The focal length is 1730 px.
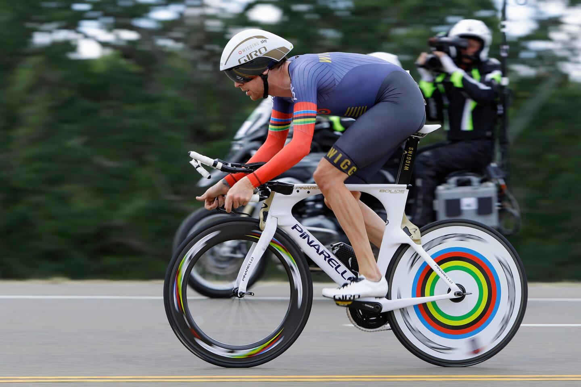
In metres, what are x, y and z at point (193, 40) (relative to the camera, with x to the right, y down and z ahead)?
(-1.10, -1.74, 19.64)

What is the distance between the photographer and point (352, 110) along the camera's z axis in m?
9.49

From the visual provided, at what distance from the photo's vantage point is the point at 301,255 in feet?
31.3

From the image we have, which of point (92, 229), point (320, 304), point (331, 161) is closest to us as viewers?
point (331, 161)

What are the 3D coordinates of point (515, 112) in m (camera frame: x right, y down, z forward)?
(2.55, -0.92, 19.66)

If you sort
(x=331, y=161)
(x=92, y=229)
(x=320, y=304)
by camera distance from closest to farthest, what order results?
(x=331, y=161) → (x=320, y=304) → (x=92, y=229)

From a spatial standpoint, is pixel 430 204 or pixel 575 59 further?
pixel 575 59

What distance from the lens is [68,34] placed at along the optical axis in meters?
19.1

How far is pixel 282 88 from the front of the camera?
9383 mm

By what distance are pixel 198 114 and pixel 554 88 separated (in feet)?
13.2

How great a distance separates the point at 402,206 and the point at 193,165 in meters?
1.22

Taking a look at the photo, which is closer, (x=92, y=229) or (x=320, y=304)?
(x=320, y=304)

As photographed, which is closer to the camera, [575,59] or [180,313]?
[180,313]

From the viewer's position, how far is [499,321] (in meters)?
9.73

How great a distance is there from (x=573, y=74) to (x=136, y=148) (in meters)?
4.99

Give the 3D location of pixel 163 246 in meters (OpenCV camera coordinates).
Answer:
(-1.43, 0.59, 19.48)

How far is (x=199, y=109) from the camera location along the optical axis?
19656 millimetres

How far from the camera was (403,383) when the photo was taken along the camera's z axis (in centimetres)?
884

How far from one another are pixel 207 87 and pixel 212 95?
0.37 feet

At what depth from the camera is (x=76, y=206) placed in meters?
19.1

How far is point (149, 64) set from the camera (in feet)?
64.2

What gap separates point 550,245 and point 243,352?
10.5 m

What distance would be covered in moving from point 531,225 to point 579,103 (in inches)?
58.7
